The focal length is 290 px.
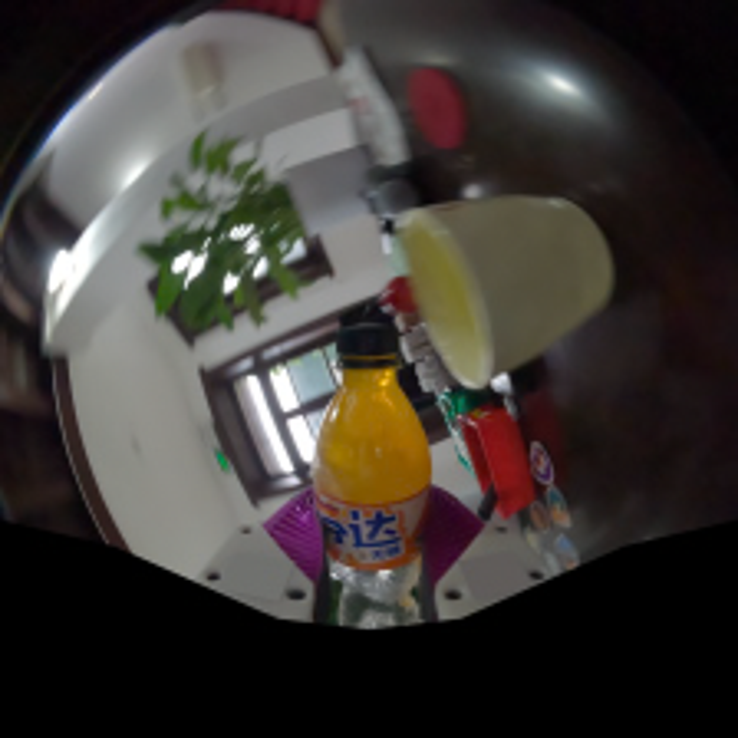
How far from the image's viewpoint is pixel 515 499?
29.7 centimetres

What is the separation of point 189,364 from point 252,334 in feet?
3.337

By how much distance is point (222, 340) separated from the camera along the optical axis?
3.310 metres

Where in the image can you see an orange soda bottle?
[367,446]

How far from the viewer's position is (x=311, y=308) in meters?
3.310

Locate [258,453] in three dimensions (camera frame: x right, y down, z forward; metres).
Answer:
(-1.578, 1.204, 3.713)

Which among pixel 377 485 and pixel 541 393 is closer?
pixel 377 485

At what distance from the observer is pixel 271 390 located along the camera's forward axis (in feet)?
12.100

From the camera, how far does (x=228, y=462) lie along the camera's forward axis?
10.762ft

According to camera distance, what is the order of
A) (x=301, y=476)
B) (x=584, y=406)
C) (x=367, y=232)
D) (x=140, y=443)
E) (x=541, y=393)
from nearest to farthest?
(x=584, y=406) < (x=541, y=393) < (x=140, y=443) < (x=367, y=232) < (x=301, y=476)

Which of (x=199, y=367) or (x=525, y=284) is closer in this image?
(x=525, y=284)

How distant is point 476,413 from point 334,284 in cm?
318.9

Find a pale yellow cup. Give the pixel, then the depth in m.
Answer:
(502,271), 0.092 m

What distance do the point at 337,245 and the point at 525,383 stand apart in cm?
313.6

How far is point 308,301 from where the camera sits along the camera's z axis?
10.851 ft

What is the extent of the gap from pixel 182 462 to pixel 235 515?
44.25 inches

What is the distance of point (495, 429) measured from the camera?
0.997ft

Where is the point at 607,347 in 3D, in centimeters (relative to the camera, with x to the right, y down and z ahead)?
(13.6, -1.1, 12.2)

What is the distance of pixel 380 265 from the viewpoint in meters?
3.321

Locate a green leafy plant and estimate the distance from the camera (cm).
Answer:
[225, 238], 49.1 cm
